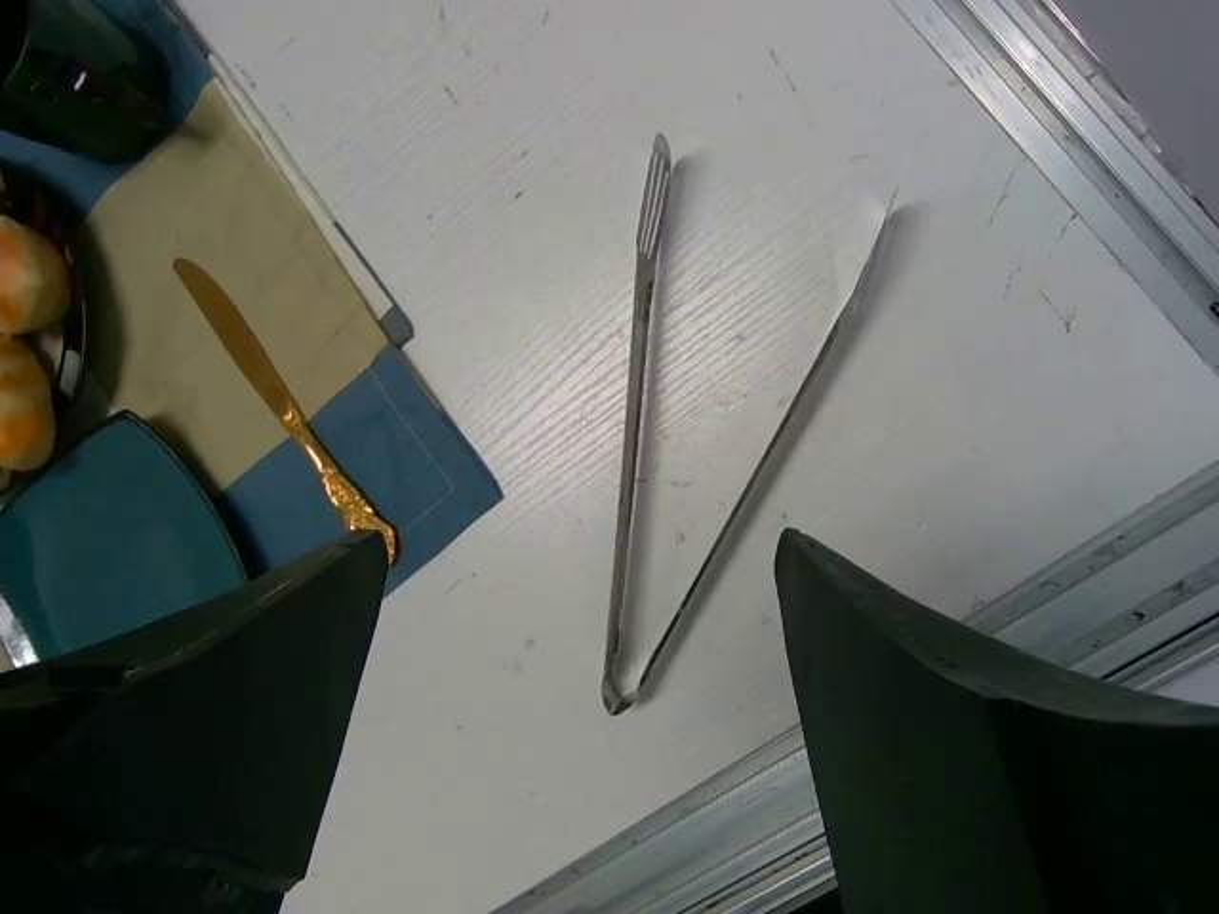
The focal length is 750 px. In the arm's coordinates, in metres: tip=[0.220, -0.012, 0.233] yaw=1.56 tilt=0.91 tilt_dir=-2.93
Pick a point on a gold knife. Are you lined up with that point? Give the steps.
Gold knife: pixel (242, 347)
Going straight down, the gripper lands at: (728, 499)
Gap right in the picture ~ -0.281 m
Gap up in the picture ~ 0.084 m
Picture right, in the arm's axes = (cos(yaw), sin(yaw)) = (cos(1.56), sin(1.56)) = (0.011, 1.000)
Picture up, in the arm's axes = (-sin(yaw), cos(yaw)) = (-1.000, 0.011)
Move = gap right * picture right + gap up * picture up = -0.281 * (0.011, 1.000) + 0.084 * (-1.000, 0.011) = (-0.087, -0.280) m
Goal = tip + move = (0.220, -0.012) + (-0.087, -0.280) = (0.133, -0.292) m
Length of the move = sqrt((-0.087)**2 + (-0.280)**2) = 0.293 m
Lined up (within 0.02 m)? 0.293 >= 0.02, so no
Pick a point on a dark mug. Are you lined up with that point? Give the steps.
Dark mug: pixel (82, 80)
Going straight down, the gripper lands at: (728, 499)
Gap right in the picture ~ -0.328 m
Gap up in the picture ~ 0.216 m
Picture right, in the arm's axes = (cos(yaw), sin(yaw)) = (cos(1.56), sin(1.56)) = (0.011, 1.000)
Picture up, in the arm's axes = (-sin(yaw), cos(yaw)) = (-1.000, 0.011)
Move = gap right * picture right + gap up * picture up = -0.328 * (0.011, 1.000) + 0.216 * (-1.000, 0.011) = (-0.220, -0.326) m
Goal = tip + move = (0.220, -0.012) + (-0.220, -0.326) = (0.000, -0.338) m
Length of the move = sqrt((-0.220)**2 + (-0.326)**2) = 0.393 m
Lined up (within 0.02 m)? 0.393 >= 0.02, so no
